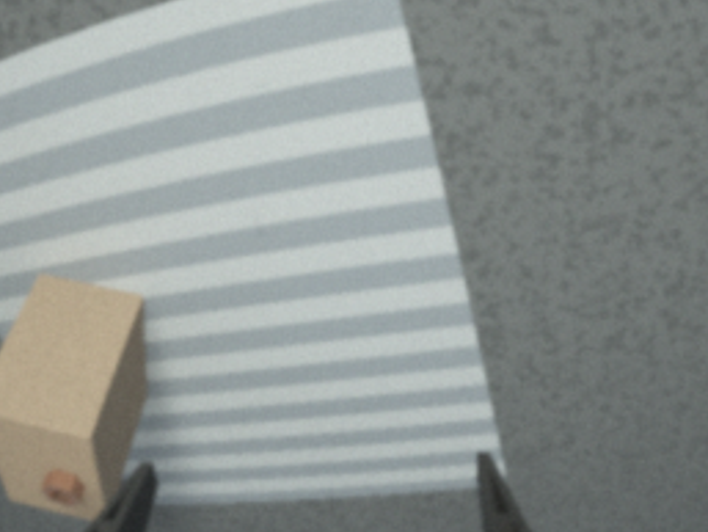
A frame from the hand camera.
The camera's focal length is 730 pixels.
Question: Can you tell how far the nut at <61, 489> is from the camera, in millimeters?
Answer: Close to 332 millimeters.

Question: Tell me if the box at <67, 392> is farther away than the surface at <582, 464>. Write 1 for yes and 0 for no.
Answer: 0

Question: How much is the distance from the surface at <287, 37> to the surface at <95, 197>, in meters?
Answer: About 0.130 meters, straight-line.

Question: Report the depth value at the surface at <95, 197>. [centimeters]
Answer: 34.0 centimeters.

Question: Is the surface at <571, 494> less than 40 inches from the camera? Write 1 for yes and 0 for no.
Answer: 1

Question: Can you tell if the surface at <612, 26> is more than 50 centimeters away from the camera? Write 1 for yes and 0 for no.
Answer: 0

